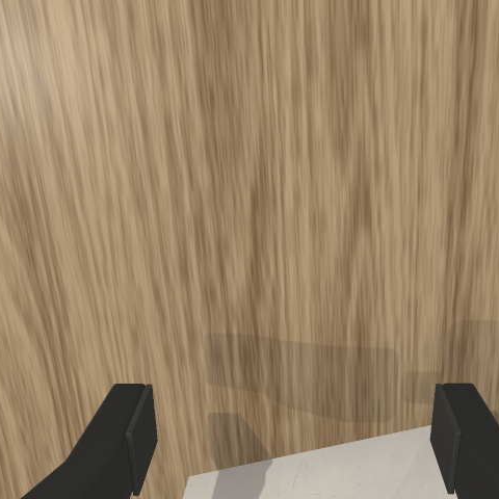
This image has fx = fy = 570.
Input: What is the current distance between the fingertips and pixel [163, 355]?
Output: About 5.2 cm.
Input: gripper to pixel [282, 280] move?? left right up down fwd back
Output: 0.4 cm left, 2.5 cm up and 3.0 cm forward.
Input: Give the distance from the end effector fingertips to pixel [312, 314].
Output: About 3.3 cm.
